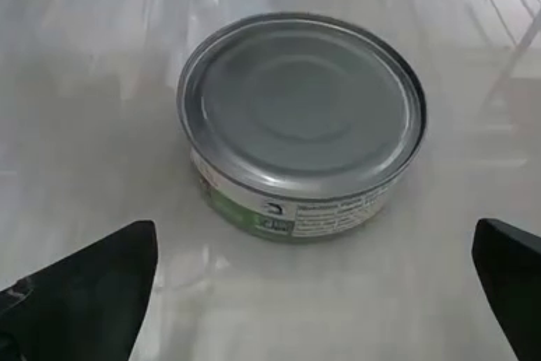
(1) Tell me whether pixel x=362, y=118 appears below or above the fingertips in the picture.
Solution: Pixel x=362, y=118 appears above the fingertips in the picture.
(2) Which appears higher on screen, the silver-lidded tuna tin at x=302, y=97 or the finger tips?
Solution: In the photo, the silver-lidded tuna tin at x=302, y=97 appears higher than the finger tips.
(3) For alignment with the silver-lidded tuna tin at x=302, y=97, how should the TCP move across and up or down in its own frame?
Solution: Go 0.4 cm to the left and 2.3 cm up.
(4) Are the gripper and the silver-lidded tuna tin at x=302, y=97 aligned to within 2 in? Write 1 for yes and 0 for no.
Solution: 1
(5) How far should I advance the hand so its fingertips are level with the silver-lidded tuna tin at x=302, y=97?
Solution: 5.9 cm in the pointing direction.
